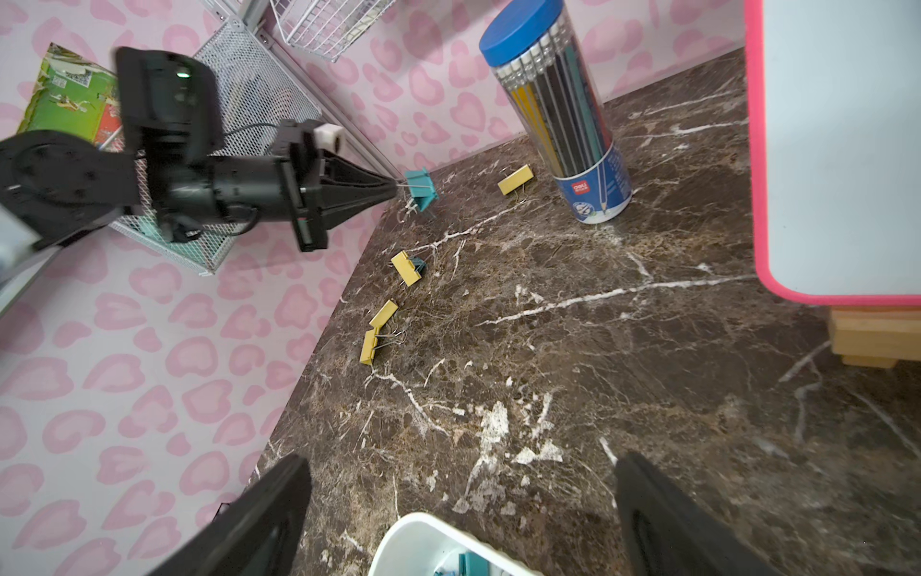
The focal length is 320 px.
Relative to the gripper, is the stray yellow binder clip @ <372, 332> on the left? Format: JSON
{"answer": true}
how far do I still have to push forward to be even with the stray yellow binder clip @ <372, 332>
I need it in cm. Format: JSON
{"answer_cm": 36.8}
